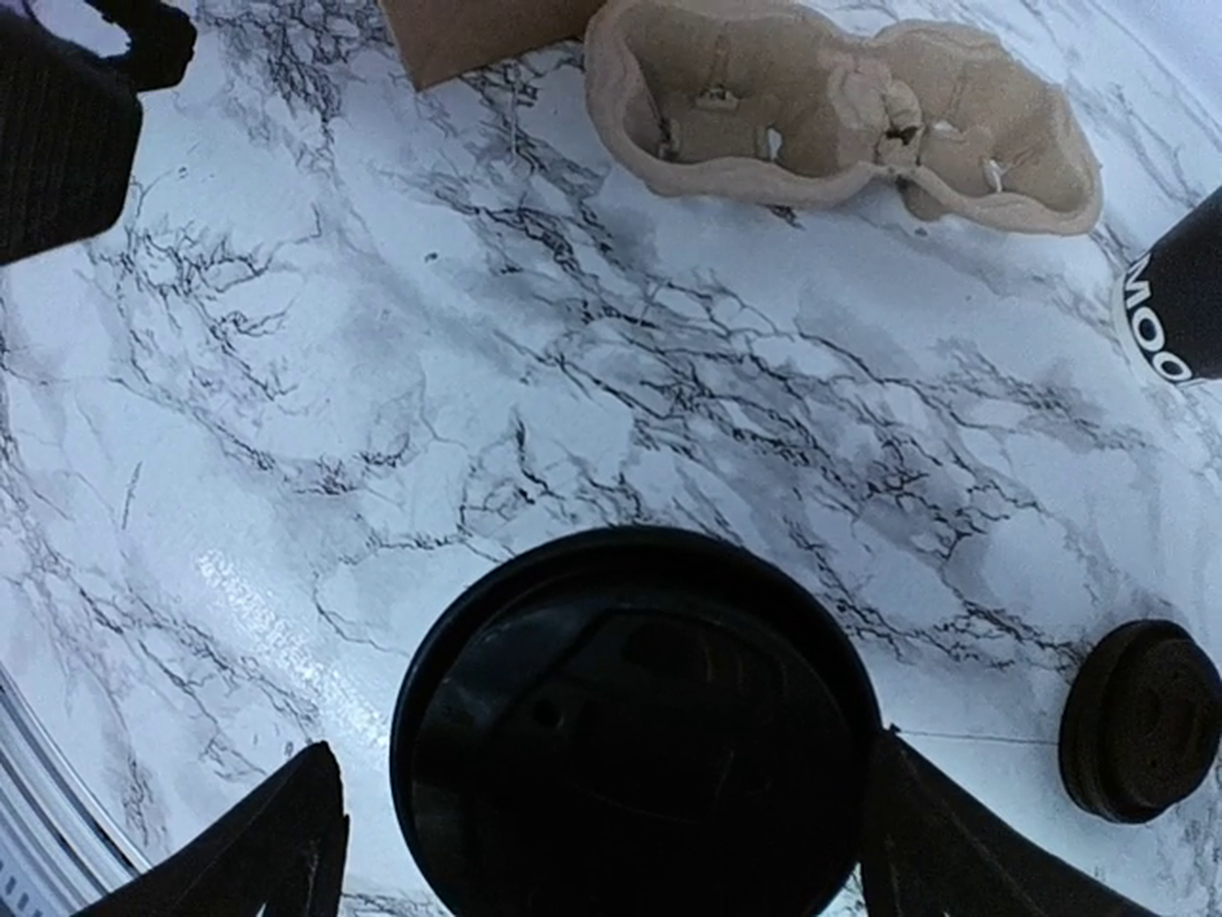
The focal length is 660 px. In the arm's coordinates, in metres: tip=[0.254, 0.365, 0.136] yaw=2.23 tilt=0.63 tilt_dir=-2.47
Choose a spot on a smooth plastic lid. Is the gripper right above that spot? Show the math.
Smooth plastic lid: at (631, 746)
Spot straight below the gripper: (602, 784)
Gap right in the image ≈ 0.004 m
Gap up in the image ≈ 0.007 m
Image right, in the arm's axes = (cos(yaw), sin(yaw)) = (cos(2.23), sin(2.23)) = (-0.612, 0.790)
Image up, in the arm's axes = (-sin(yaw), cos(yaw)) = (-0.790, -0.612)
Move = gap right · image right + gap up · image up = 0.004 · (-0.612, 0.790) + 0.007 · (-0.790, -0.612) = (-0.008, -0.001) m
Target = tip + move = (0.254, 0.365) + (-0.008, -0.001) = (0.246, 0.364) m
Length of the move = √((-0.008)² + (-0.001)²) = 0.008 m
Lined up (within 0.02 m)? 0.008 < 0.02, so yes
